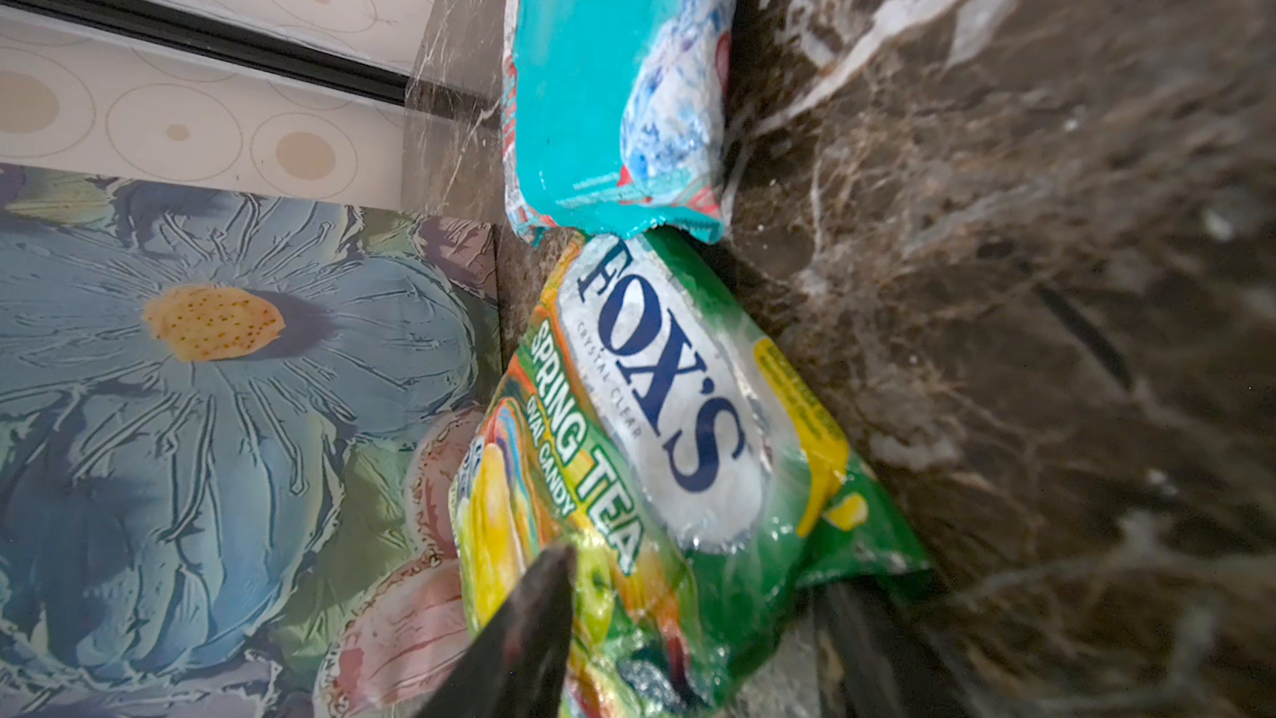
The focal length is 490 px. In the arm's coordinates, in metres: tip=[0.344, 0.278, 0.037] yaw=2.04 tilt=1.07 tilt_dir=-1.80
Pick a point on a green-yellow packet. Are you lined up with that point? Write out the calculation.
Green-yellow packet: at (674, 434)
Where the gripper would land, going straight down: (697, 568)
Gap right in the image: about -0.009 m
Gap up in the image: about 0.022 m
Image right, in the arm's axes = (cos(yaw), sin(yaw)) = (cos(2.04), sin(2.04)) = (-0.452, 0.892)
Image up, in the arm's axes = (-sin(yaw), cos(yaw)) = (-0.892, -0.452)
Move = gap right * image right + gap up * image up = -0.009 * (-0.452, 0.892) + 0.022 * (-0.892, -0.452) = (-0.016, -0.018) m
New position = tip + move = (0.344, 0.278) + (-0.016, -0.018) = (0.328, 0.260) m
Length of the move = sqrt((-0.016)^2 + (-0.018)^2) = 0.024 m
Lined up (within 0.02 m)? 0.024 >= 0.02, so no
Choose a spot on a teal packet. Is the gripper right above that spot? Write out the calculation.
Teal packet: at (621, 45)
Where the gripper would land, going straight down: (697, 568)
Gap right in the image: about -0.009 m
Gap up in the image: about 0.102 m
Image right, in the arm's axes = (cos(yaw), sin(yaw)) = (cos(2.04), sin(2.04)) = (-0.452, 0.892)
Image up, in the arm's axes = (-sin(yaw), cos(yaw)) = (-0.892, -0.452)
Move = gap right * image right + gap up * image up = -0.009 * (-0.452, 0.892) + 0.102 * (-0.892, -0.452) = (-0.087, -0.054) m
New position = tip + move = (0.344, 0.278) + (-0.087, -0.054) = (0.257, 0.224) m
Length of the move = sqrt((-0.087)^2 + (-0.054)^2) = 0.102 m
Lined up (within 0.02 m)? 0.102 >= 0.02, so no
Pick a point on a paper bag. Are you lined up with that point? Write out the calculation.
Paper bag: at (215, 388)
Where the gripper would land, going straight down: (697, 568)
Gap right in the image: about -0.152 m
Gap up in the image: about 0.029 m
Image right, in the arm's axes = (cos(yaw), sin(yaw)) = (cos(2.04), sin(2.04)) = (-0.452, 0.892)
Image up, in the arm's axes = (-sin(yaw), cos(yaw)) = (-0.892, -0.452)
Move = gap right * image right + gap up * image up = -0.152 * (-0.452, 0.892) + 0.029 * (-0.892, -0.452) = (0.043, -0.149) m
New position = tip + move = (0.344, 0.278) + (0.043, -0.149) = (0.387, 0.129) m
Length of the move = sqrt(0.043^2 + (-0.149)^2) = 0.155 m
Lined up (within 0.02 m)? 0.155 >= 0.02, so no
